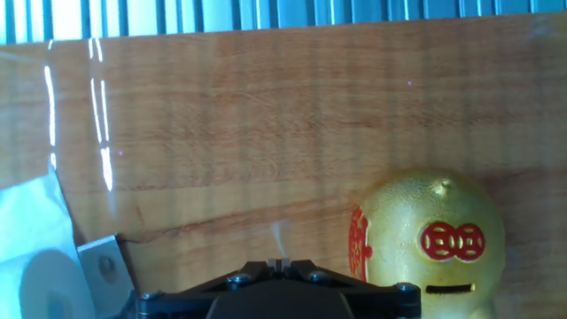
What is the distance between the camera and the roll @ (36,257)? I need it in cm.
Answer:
Somewhere near 34.6 cm.
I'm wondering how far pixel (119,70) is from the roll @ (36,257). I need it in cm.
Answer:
That's roughly 19.7 cm.
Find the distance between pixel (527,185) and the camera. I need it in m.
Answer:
Roughly 0.427 m.
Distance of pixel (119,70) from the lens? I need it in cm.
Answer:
Depth: 42.3 cm.
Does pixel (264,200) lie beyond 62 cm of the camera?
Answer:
no
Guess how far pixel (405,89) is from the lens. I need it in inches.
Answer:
16.8 in from the camera.
